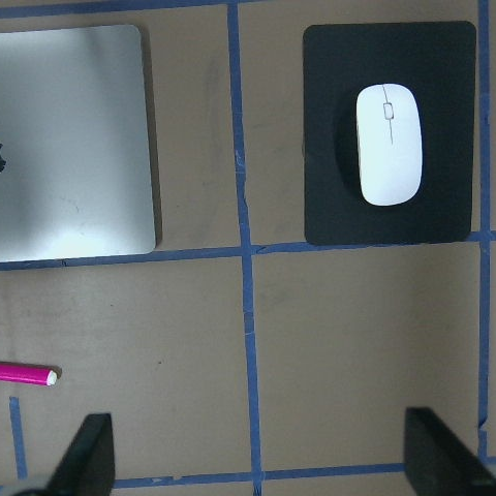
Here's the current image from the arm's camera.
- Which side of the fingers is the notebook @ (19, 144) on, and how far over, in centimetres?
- left 20.4 cm
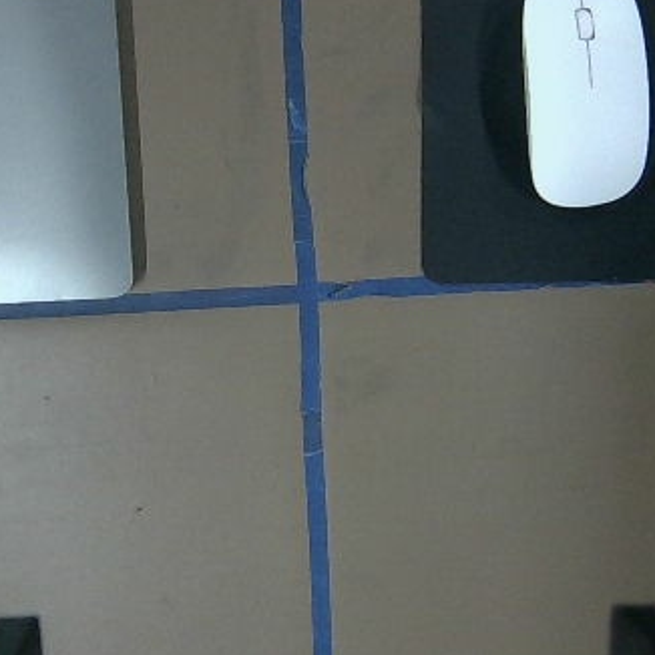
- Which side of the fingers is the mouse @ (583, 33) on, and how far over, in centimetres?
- right 14.4 cm
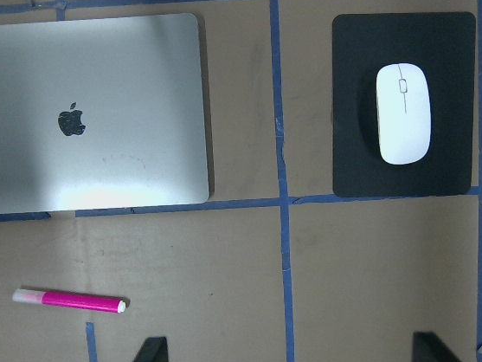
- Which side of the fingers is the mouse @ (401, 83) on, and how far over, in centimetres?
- right 14.4 cm
